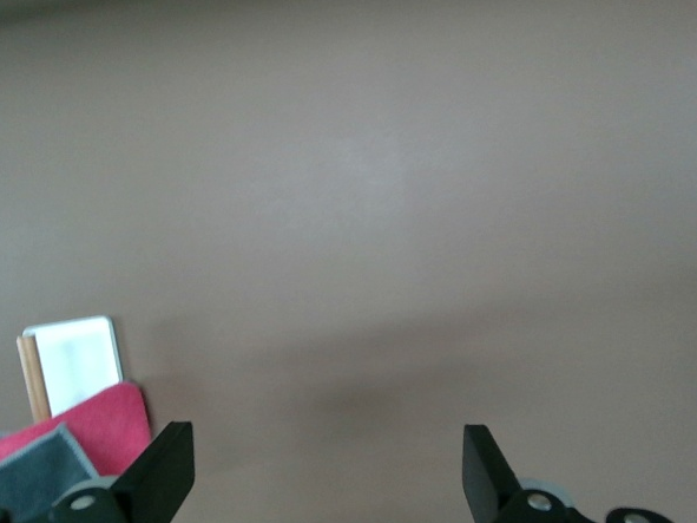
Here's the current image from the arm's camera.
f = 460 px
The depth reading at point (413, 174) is 52.3 cm.
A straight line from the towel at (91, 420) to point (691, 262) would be 68.5 cm long.
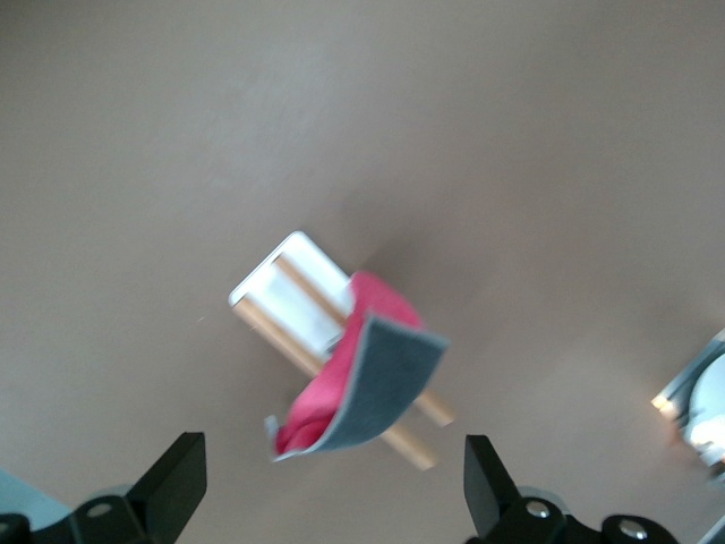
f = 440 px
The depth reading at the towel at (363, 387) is 32.4 cm.
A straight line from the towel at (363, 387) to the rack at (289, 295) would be 18.9 cm long.
